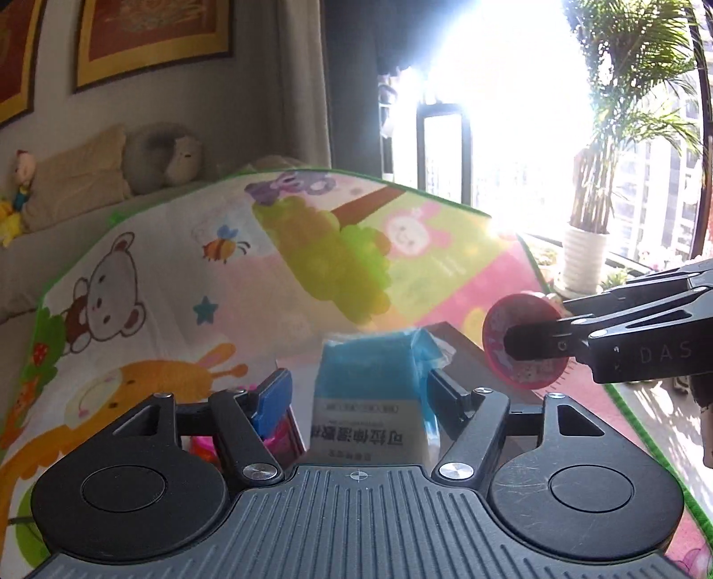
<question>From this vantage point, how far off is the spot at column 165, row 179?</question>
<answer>About 99.6 centimetres.</answer>
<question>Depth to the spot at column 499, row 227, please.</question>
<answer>That's 51.7 centimetres.</answer>
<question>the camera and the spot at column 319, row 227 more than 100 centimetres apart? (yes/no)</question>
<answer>no</answer>
